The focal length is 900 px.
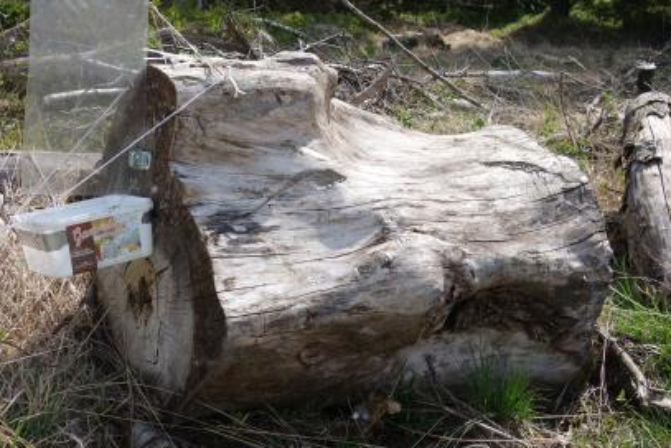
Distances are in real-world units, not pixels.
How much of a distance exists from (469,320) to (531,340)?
0.27 metres

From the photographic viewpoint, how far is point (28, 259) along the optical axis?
253cm

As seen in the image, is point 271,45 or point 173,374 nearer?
point 173,374

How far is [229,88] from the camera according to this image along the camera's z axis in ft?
8.90

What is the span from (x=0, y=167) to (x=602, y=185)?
315 centimetres

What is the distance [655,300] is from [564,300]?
78cm

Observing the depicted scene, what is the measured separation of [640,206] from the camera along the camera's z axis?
4018mm

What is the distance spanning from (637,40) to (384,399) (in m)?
13.0

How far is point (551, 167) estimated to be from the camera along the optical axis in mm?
3231

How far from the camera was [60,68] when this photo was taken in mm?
2945

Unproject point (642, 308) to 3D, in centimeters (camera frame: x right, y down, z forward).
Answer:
(122, 34, 358)

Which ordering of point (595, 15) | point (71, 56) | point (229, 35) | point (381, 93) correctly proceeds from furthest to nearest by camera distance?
1. point (595, 15)
2. point (229, 35)
3. point (381, 93)
4. point (71, 56)

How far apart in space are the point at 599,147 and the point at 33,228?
3.90m

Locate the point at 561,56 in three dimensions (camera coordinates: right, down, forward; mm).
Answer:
(2806, -2080, 11209)

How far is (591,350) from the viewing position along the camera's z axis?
322cm

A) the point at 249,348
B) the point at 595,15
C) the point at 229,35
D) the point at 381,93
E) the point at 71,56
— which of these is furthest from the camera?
the point at 595,15

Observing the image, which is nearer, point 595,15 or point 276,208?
point 276,208

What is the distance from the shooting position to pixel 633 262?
13.0 feet

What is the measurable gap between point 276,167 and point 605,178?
2832 millimetres

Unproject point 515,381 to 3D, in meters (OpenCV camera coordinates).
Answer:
(0.59, 0.52, 2.96)

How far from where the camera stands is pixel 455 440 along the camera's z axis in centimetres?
278

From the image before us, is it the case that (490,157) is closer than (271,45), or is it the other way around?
(490,157)

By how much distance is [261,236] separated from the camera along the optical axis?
2.59 m
